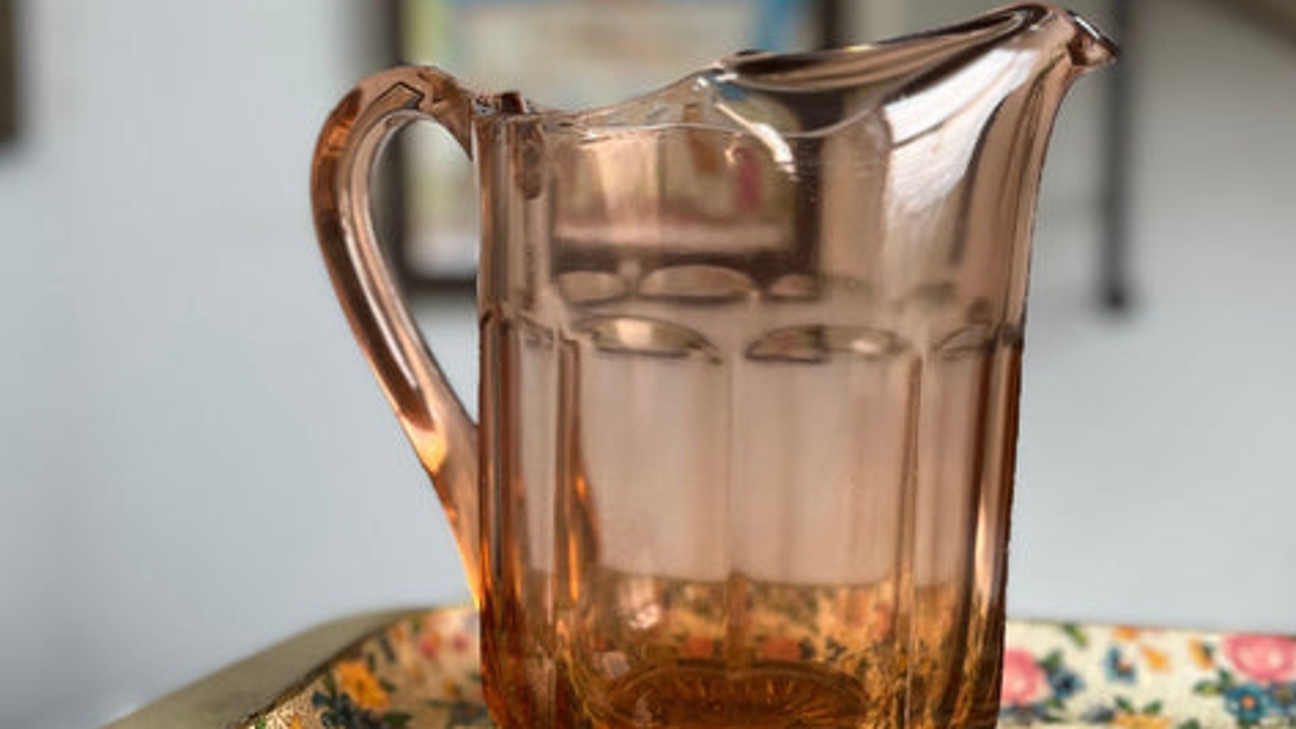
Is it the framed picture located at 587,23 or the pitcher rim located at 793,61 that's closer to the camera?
pitcher rim
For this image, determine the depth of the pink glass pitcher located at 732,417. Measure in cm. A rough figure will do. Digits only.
56
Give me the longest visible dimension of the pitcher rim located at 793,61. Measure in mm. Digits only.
131
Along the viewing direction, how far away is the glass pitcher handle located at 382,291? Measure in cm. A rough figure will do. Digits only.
64
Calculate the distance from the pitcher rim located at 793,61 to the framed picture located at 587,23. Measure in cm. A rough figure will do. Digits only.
115
